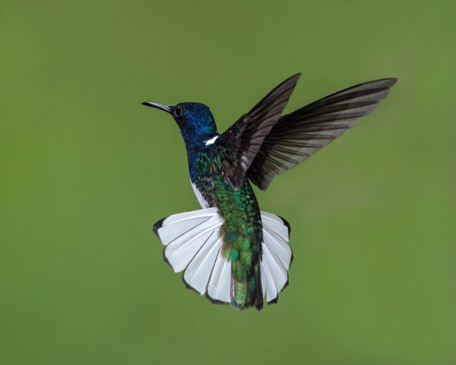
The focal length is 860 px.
what is distance of the hummingbird at (230, 201) to the camera
(A) 42.0 cm
(B) 27.5 cm
A
I'd like to know the width of the hummingbird at (230, 201).
(A) 22.0 cm
(B) 11.3 cm
(C) 42.9 cm
(D) 83.5 cm
B
